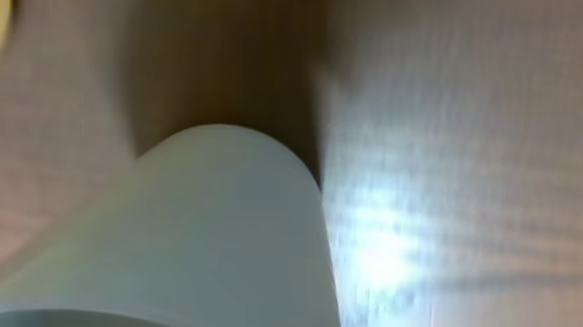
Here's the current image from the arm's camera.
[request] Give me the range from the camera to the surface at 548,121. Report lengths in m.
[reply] 0.125 meters
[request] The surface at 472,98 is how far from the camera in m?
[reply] 0.125 meters
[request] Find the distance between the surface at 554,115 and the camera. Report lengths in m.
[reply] 0.125 meters
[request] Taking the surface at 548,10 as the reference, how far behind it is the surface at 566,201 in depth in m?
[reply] 0.025 meters
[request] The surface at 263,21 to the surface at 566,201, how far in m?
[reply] 0.107 meters
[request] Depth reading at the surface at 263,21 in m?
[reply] 0.121 meters
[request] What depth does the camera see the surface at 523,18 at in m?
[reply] 0.114 meters
